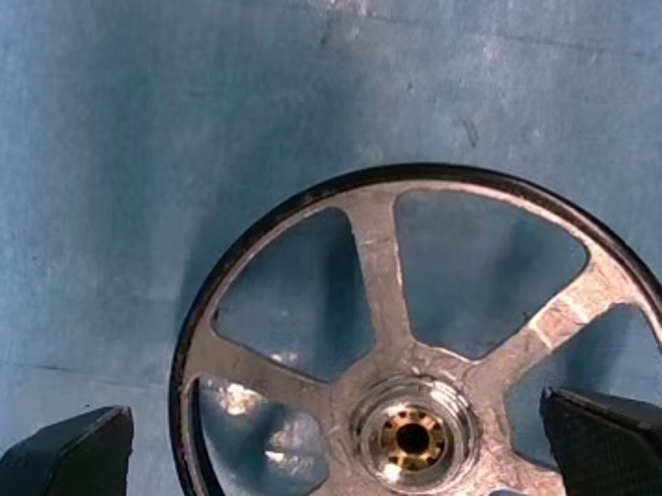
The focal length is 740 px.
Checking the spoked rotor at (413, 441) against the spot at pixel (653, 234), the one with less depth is the spoked rotor at (413, 441).
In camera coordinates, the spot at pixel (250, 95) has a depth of 12.5 cm.
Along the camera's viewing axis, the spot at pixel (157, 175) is 12.6 cm out.
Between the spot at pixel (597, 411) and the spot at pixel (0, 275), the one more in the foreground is the spot at pixel (597, 411).
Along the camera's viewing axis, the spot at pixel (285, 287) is 13.2 cm out.
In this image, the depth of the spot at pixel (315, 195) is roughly 11.3 cm.
